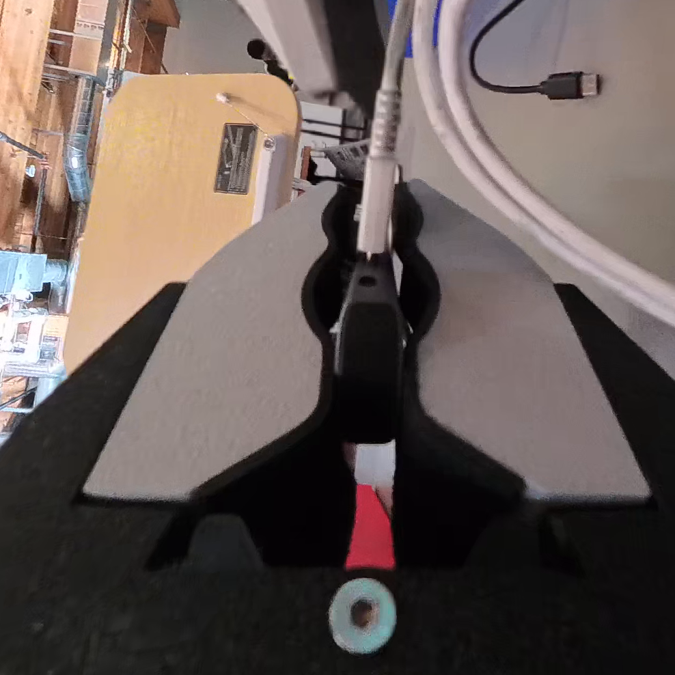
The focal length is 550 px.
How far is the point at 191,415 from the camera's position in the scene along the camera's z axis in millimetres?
76

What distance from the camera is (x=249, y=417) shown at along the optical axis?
0.248 feet

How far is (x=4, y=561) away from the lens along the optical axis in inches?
2.54

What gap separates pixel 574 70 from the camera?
212 mm

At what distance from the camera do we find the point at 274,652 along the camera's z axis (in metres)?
0.05

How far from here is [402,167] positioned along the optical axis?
0.52 m

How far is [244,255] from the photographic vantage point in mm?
101

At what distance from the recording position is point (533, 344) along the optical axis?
3.23 inches
